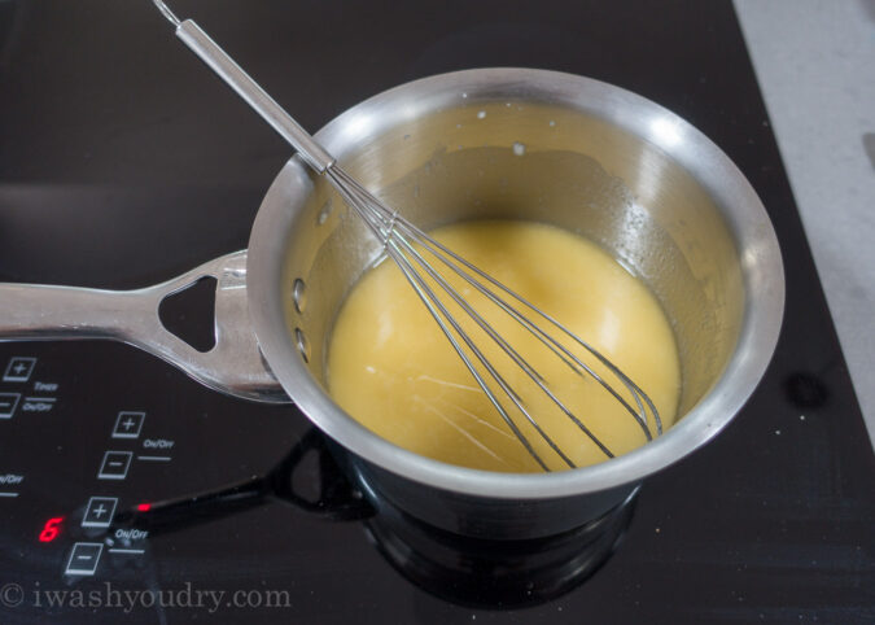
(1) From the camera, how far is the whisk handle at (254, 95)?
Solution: 42.4 centimetres
